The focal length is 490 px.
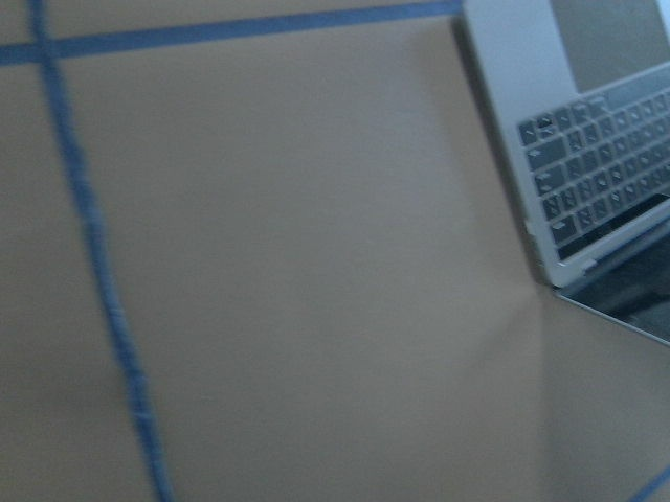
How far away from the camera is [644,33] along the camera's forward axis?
1.323ft

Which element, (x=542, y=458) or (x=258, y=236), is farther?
(x=542, y=458)

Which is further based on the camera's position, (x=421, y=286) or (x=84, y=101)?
(x=421, y=286)

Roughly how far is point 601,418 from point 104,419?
1.083ft

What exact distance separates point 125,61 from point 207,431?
0.187 metres

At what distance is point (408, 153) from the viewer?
0.996ft

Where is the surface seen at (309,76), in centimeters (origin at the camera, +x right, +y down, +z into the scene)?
(-1.5, -10.2, 28.0)

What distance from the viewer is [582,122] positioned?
0.362 m

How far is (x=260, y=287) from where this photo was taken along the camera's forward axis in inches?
10.12

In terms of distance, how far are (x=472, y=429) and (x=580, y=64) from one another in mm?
280

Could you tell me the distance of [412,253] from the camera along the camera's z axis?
29.8 centimetres

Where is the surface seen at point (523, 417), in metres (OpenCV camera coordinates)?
(0.125, 0.109, 0.323)

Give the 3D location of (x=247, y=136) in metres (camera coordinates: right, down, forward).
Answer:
(-0.047, -0.063, 0.261)

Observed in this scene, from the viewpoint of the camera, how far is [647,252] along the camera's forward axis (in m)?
0.373

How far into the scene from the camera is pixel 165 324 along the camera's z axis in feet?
0.774

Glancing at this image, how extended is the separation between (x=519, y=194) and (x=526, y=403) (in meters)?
0.141

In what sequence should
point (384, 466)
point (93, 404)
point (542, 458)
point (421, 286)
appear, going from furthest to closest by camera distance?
point (542, 458) > point (421, 286) > point (384, 466) > point (93, 404)

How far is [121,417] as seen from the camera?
0.736 feet

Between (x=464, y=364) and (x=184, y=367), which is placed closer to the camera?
(x=184, y=367)

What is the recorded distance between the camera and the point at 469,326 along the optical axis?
31.1 centimetres

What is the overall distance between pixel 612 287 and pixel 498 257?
0.096m

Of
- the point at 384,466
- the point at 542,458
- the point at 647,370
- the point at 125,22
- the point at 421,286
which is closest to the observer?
the point at 125,22

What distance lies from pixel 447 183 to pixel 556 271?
0.103m
